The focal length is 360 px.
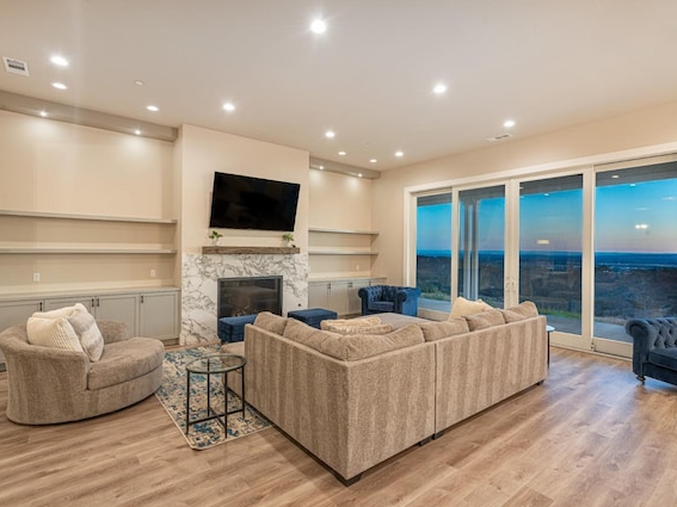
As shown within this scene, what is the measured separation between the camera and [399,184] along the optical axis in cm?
811

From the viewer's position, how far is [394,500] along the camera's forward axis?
216cm

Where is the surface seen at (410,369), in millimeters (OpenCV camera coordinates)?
(510, 825, 2579)

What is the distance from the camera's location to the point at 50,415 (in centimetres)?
302

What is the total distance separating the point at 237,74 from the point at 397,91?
1.84 meters

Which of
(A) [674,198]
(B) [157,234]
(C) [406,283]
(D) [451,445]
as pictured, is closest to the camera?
(D) [451,445]

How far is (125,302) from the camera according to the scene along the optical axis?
16.6 feet

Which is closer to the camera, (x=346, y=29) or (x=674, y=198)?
(x=346, y=29)

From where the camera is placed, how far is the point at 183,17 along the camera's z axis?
2963 millimetres

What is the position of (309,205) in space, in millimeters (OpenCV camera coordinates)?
(-611, -1018, 7724)

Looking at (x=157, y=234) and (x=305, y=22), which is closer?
(x=305, y=22)

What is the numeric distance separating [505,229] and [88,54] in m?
6.20

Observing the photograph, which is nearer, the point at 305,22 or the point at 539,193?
the point at 305,22

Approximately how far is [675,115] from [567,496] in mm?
4842

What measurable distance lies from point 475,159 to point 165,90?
16.9 ft

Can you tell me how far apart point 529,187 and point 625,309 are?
2269 millimetres

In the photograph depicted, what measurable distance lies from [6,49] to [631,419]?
22.2 ft

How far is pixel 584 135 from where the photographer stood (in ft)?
17.3

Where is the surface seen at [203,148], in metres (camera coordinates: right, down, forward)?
(-2.12, -1.65, 5.69)

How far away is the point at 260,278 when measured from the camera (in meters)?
6.37

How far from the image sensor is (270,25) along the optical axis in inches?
121

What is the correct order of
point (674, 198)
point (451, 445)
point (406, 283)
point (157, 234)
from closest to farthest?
point (451, 445), point (674, 198), point (157, 234), point (406, 283)

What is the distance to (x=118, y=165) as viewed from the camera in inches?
216
